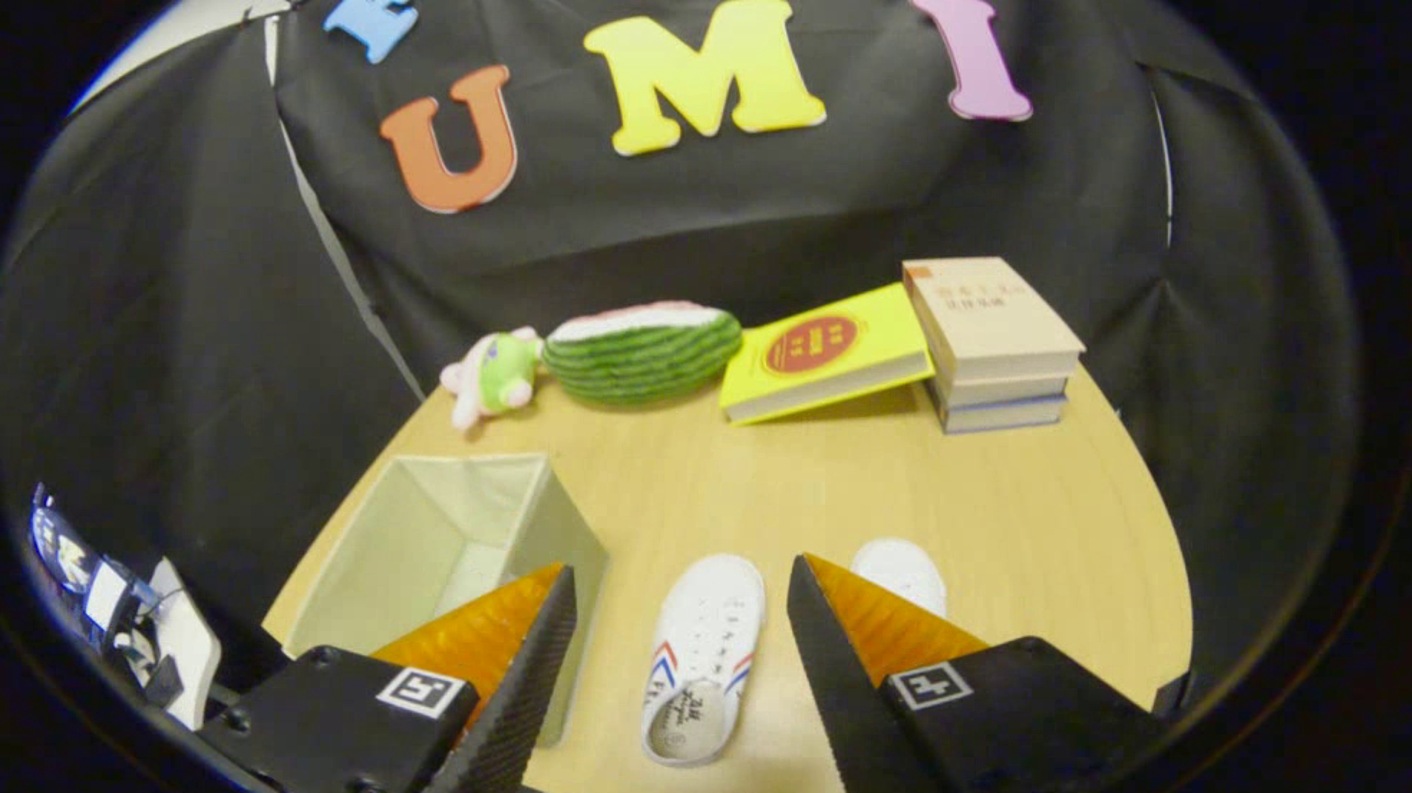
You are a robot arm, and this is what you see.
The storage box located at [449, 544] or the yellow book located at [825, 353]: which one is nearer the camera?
the storage box

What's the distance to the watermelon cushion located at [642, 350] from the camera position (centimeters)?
62.2 centimeters

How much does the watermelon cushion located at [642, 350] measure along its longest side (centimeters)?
29.7 centimeters

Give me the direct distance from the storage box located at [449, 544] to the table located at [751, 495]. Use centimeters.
35.9 centimeters

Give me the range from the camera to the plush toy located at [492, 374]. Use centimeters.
71.2 centimeters

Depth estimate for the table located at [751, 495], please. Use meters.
0.518 meters

